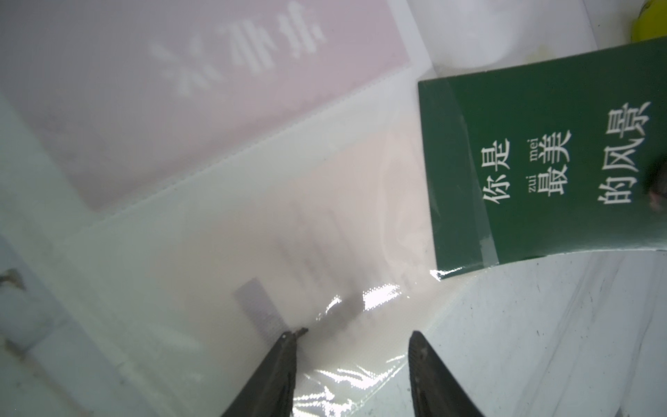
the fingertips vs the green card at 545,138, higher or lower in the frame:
lower
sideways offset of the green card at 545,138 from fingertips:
right 4.1 inches
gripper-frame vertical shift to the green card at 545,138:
up 2.5 inches
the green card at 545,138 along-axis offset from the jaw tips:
2.4 inches
